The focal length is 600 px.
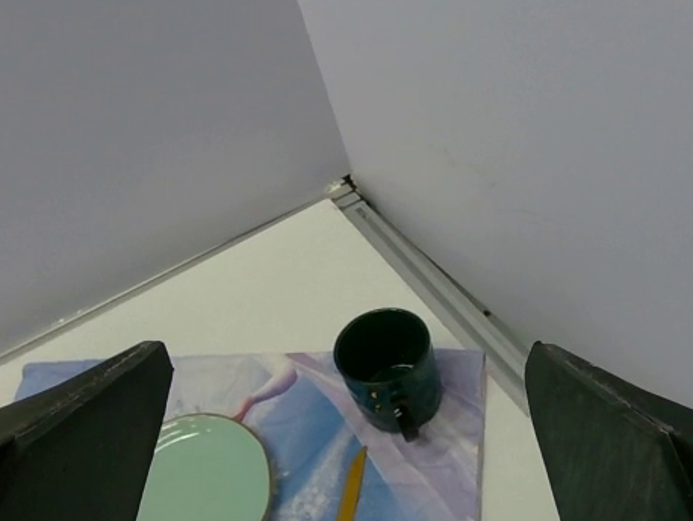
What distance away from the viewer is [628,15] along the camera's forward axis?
1.001 feet

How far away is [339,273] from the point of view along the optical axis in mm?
746

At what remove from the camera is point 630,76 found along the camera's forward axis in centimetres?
32.5

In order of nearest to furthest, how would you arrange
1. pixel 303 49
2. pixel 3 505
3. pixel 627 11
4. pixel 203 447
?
pixel 3 505, pixel 627 11, pixel 203 447, pixel 303 49

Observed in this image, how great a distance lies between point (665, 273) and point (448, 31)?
244mm

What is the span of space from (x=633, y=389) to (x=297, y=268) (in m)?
0.68

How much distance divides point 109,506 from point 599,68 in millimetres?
338

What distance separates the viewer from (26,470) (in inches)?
3.35

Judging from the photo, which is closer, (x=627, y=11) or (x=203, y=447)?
(x=627, y=11)

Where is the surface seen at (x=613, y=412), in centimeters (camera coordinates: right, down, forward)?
(4.4, 2.5, 9.7)

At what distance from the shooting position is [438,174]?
0.63 metres

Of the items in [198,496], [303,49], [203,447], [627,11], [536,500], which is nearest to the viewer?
[627,11]

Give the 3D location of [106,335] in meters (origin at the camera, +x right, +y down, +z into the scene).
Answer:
(-0.318, 0.099, 0.784)

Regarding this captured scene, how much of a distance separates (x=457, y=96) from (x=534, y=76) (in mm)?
115

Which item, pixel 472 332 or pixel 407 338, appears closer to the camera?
pixel 407 338

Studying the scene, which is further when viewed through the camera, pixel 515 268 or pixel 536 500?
pixel 515 268

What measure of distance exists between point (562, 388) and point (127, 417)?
9.0 centimetres

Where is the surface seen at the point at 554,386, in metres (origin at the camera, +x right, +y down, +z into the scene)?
(0.044, 0.027, 0.126)

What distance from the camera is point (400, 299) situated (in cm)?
68.2

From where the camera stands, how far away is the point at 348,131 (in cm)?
83.3

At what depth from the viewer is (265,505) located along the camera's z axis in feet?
1.69

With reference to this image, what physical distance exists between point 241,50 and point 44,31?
0.746ft

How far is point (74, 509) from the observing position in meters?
0.10
